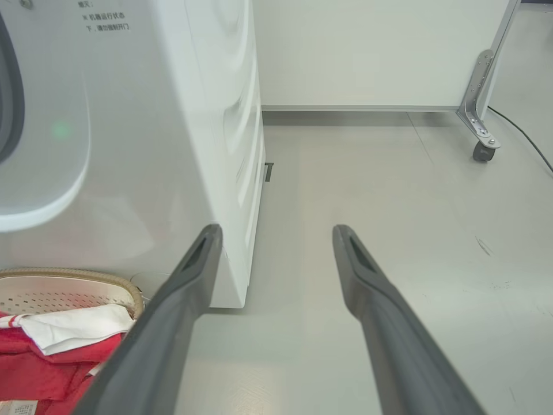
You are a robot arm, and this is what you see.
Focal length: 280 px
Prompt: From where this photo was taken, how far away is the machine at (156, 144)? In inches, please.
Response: 9.6 in, roughly.

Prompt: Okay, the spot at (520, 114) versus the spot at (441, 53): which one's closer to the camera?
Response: The spot at (441, 53).

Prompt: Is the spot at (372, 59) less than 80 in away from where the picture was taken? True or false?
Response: true

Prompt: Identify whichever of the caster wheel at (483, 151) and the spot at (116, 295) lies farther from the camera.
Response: The caster wheel at (483, 151), it's more distant.

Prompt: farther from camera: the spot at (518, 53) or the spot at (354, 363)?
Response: I think the spot at (518, 53).

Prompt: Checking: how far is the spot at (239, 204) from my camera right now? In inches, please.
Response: 17.5 in, roughly.

